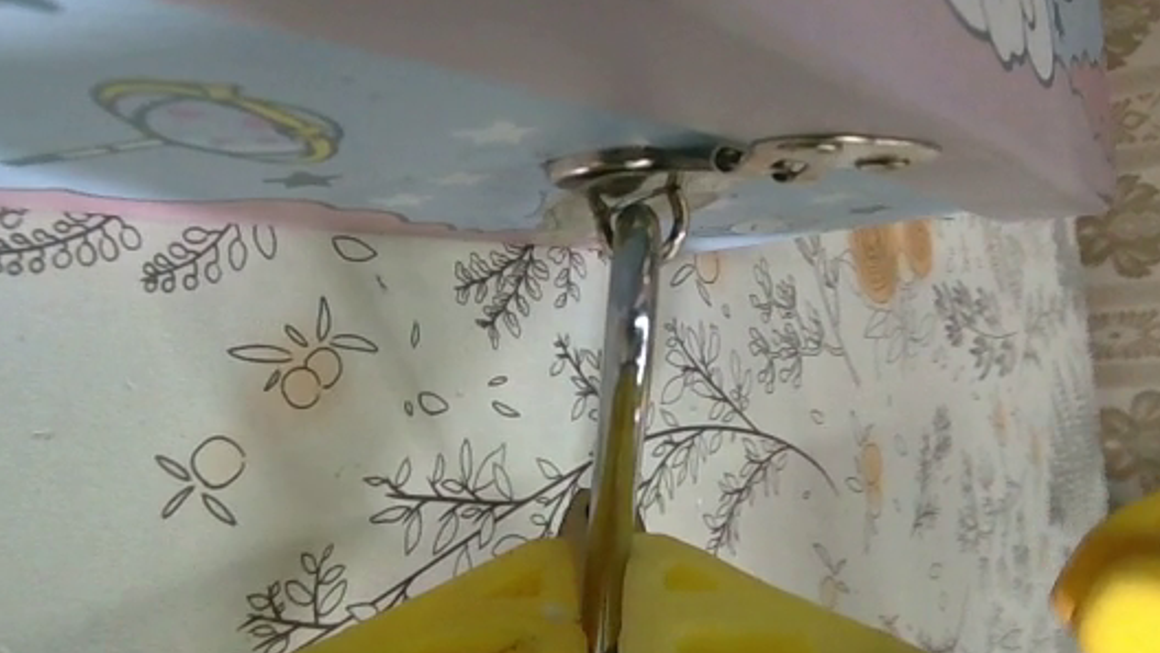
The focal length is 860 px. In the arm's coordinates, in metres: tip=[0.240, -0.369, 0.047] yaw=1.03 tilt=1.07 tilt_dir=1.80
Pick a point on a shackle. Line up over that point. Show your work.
Shackle: pixel (627, 381)
Going straight down, the gripper lands at: (420, 563)
Gap right in the image: about -0.017 m (measured parallel to the ground, though from here the point appears right of the landing spot)
Gap up in the image: about 0.020 m
Image right, in the arm's axes = (cos(yaw), sin(yaw)) = (cos(1.03), sin(1.03)) = (0.515, 0.857)
Image up, in the arm's axes = (-sin(yaw), cos(yaw)) = (-0.857, 0.515)
Move = gap right * image right + gap up * image up = -0.017 * (0.515, 0.857) + 0.020 * (-0.857, 0.515) = (-0.026, -0.004) m
Target = tip + move = (0.240, -0.369) + (-0.026, -0.004) = (0.214, -0.373) m
Length of the move = sqrt((-0.026)^2 + (-0.004)^2) = 0.026 m
Lined up to begin with (within 0.02 m)? 0.026 >= 0.02, so no
